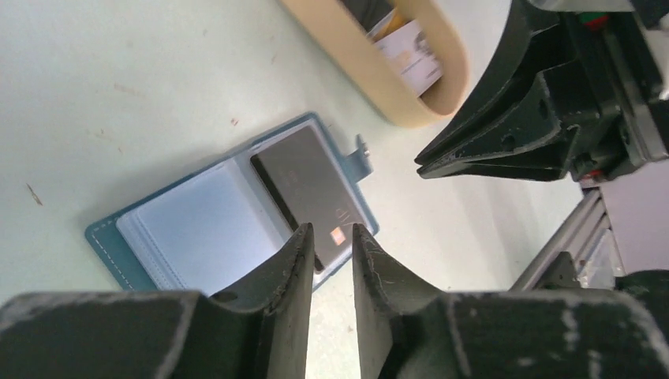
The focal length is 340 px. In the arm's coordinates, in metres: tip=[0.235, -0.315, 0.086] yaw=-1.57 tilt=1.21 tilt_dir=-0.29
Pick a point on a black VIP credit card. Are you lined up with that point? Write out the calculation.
Black VIP credit card: at (293, 166)
Going straight down, the gripper lands at: (266, 241)
Gap right in the picture ≈ 0.017 m
Gap up in the picture ≈ 0.049 m
Picture right, in the arm's axes = (cos(yaw), sin(yaw)) = (cos(-1.57), sin(-1.57)) = (0.001, -1.000)
Picture up, in the arm's axes = (-sin(yaw), cos(yaw)) = (1.000, 0.001)
Move = gap right * picture right + gap up * picture up = 0.017 * (0.001, -1.000) + 0.049 * (1.000, 0.001) = (0.049, -0.017) m
New position = tip + move = (0.235, -0.315) + (0.049, -0.017) = (0.284, -0.332) m
Distance to move = sqrt(0.049^2 + (-0.017)^2) = 0.052 m
Lined up (within 0.02 m)? 0.052 >= 0.02, so no
